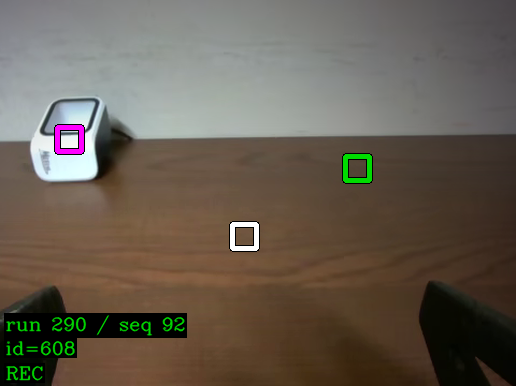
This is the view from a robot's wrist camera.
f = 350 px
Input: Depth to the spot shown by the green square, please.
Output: Somewhere near 504 millimetres.
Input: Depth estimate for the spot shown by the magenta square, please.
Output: Maybe 444 millimetres.
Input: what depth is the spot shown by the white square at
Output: It's roughly 373 millimetres from the lens.
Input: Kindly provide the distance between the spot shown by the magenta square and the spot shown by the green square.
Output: That's roughly 395 millimetres.
